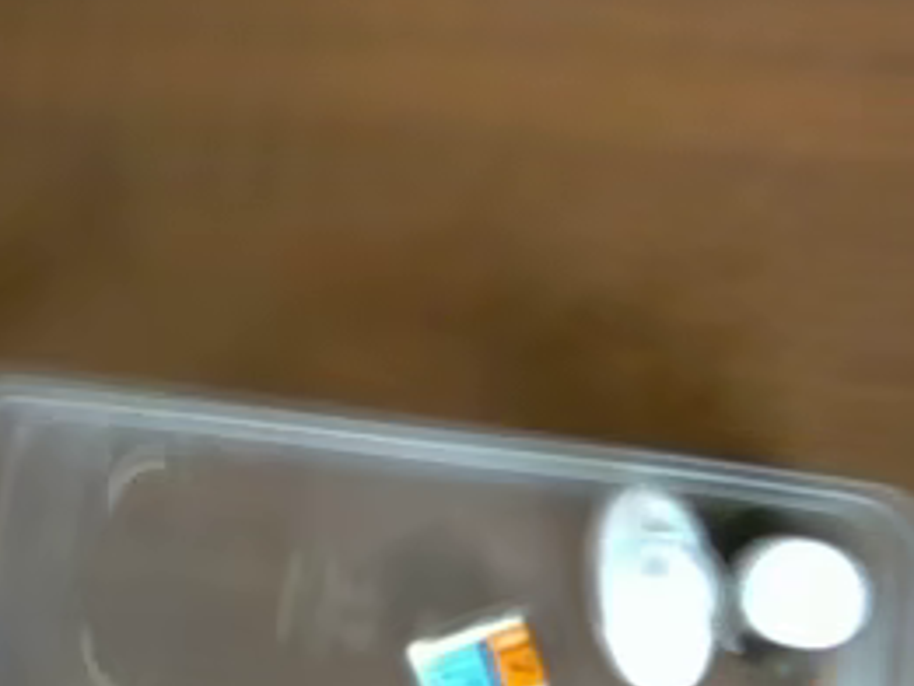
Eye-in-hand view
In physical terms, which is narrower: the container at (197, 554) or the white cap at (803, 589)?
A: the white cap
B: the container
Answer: A
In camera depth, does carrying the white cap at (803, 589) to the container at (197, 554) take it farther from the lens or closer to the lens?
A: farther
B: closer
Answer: A
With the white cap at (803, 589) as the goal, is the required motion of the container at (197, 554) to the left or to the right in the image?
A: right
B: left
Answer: A
